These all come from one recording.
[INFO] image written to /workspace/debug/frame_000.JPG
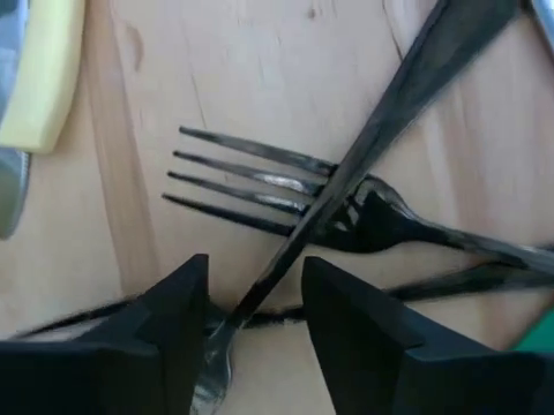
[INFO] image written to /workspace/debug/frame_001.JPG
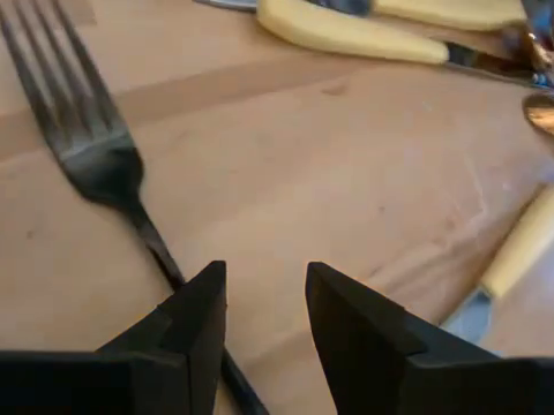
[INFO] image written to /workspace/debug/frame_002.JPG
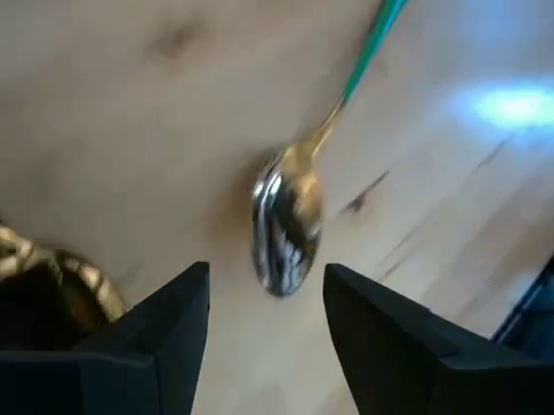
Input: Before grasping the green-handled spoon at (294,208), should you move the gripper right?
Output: Yep.
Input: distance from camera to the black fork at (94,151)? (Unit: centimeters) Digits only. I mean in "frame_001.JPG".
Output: 13.5
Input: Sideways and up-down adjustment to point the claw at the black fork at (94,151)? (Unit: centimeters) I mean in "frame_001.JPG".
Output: left: 5.7, then up: 2.9
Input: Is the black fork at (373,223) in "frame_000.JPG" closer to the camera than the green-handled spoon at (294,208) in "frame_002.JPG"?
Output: Yep.
